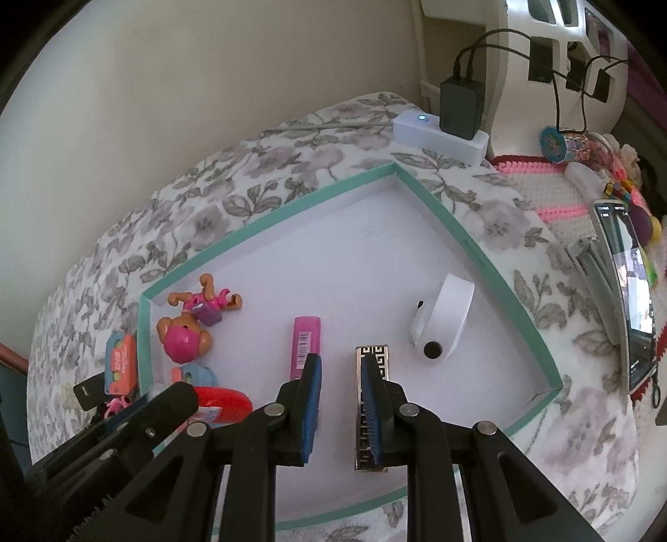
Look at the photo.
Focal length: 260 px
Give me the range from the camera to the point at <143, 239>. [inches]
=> 12.5
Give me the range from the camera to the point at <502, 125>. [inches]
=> 8.5
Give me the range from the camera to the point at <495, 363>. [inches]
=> 5.9
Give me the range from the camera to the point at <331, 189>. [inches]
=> 8.6
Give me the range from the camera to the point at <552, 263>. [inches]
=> 6.8
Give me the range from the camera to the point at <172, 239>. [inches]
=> 11.2
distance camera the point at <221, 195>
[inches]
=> 12.0
